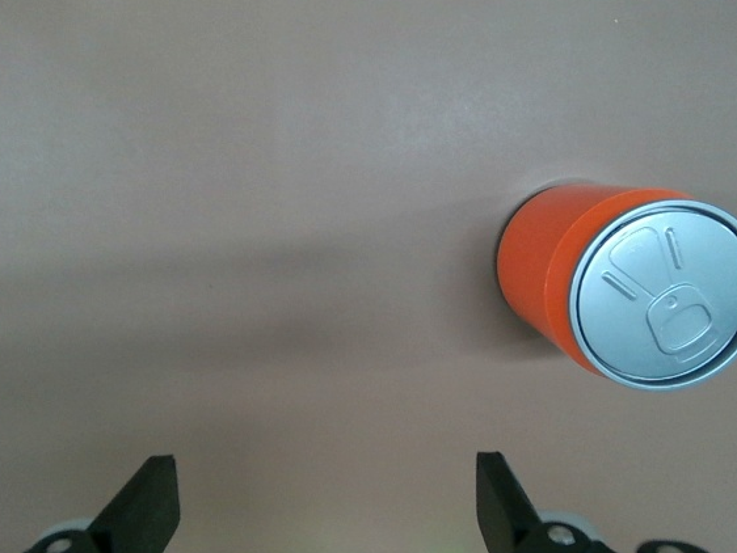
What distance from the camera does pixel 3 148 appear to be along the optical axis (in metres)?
0.591

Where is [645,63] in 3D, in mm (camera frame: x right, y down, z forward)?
(316, -243, 578)

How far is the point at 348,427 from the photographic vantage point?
2.193ft

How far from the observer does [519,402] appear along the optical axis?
66.3 cm

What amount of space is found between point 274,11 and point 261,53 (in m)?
0.047

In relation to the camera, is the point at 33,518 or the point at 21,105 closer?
the point at 21,105

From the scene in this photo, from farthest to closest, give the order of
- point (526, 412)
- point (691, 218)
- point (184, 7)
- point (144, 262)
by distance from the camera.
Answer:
point (526, 412)
point (144, 262)
point (184, 7)
point (691, 218)

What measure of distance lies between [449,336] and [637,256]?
269 mm

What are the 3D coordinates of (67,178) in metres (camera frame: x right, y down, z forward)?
(-0.361, -0.117, 0.599)

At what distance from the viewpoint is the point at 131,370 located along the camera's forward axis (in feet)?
2.131

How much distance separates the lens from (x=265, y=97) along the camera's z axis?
1.910 ft

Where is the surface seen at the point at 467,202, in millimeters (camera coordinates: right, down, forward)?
(118, -89, 609)

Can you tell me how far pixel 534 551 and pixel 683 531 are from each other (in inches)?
30.77

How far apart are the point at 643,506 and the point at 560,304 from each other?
17.32 inches

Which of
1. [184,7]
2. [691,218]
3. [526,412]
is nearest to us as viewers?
[691,218]

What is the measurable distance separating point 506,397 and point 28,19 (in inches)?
28.67

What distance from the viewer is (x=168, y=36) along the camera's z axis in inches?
22.34

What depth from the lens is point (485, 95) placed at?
0.583 metres

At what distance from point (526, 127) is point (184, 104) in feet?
1.308

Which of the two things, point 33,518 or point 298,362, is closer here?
point 298,362

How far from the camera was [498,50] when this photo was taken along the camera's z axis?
22.58 inches

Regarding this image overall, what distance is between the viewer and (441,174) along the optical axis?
1.975 ft

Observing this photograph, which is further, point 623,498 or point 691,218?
point 623,498
